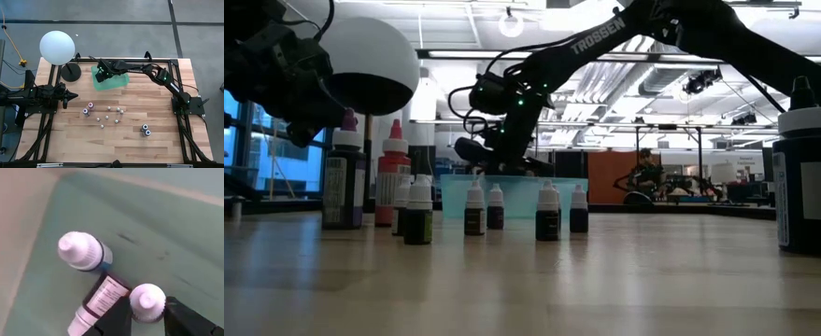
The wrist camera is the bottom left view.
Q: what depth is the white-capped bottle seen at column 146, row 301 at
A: I'd estimate 10 cm.
